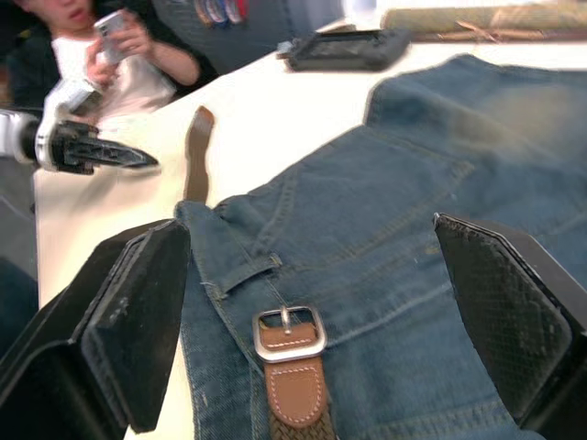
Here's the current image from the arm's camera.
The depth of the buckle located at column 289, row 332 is 21.5 centimetres.
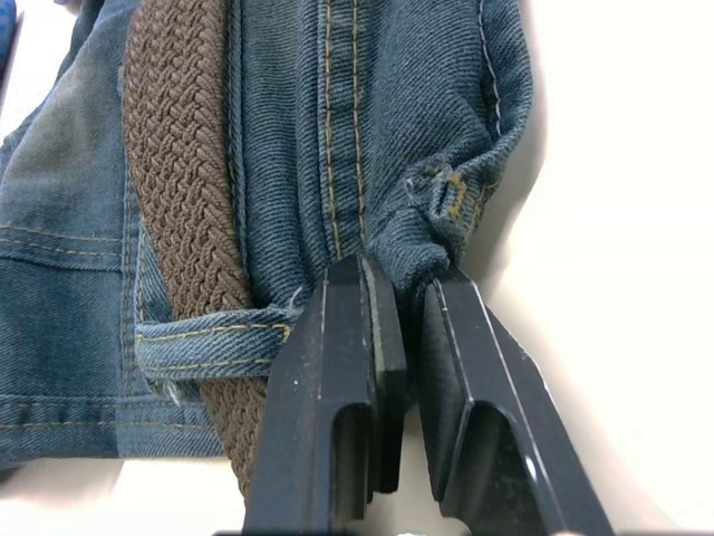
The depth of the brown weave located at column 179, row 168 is 10.7 centimetres.
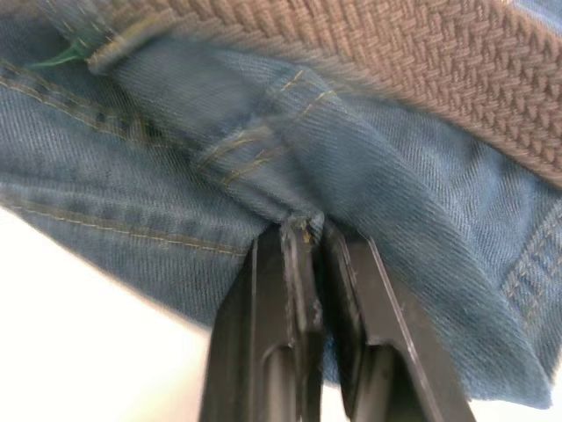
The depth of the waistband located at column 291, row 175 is 8.8 centimetres.
